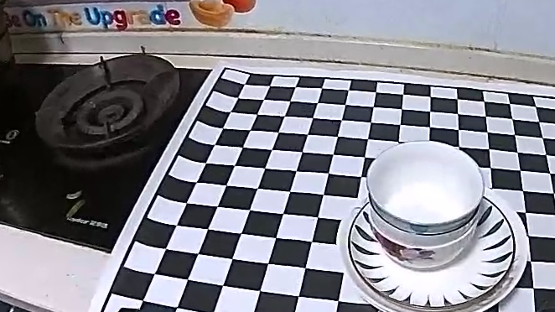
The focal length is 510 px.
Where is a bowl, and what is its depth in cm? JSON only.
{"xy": [424, 188], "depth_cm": 50.8}
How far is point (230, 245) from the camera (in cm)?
57.4
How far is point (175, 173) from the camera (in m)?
0.659
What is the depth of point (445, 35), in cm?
78.9
